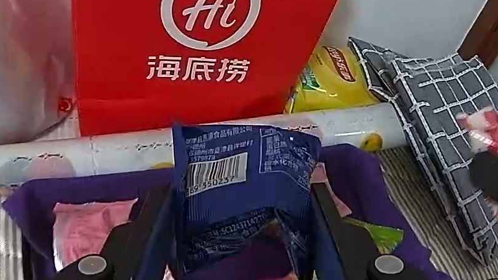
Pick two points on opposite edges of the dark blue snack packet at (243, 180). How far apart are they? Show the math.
Actual span ≈ 3.9 cm
Opposite edges: (239, 248), (247, 125)
Apparent span = √((247 − 239)² + (248 − 125)²) = 123 px
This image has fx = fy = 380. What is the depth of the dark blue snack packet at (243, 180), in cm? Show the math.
Distance = focal length × actual span ÷ apparent span = 380 × 3.9 ÷ 123 = 12.0 cm
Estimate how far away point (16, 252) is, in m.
0.257
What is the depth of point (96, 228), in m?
0.234
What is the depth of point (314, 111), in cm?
42.3
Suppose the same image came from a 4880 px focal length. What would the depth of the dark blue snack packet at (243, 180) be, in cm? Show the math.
Distance = focal length × actual span ÷ apparent span = 4880 × 3.9 ÷ 123 = 154.7 cm
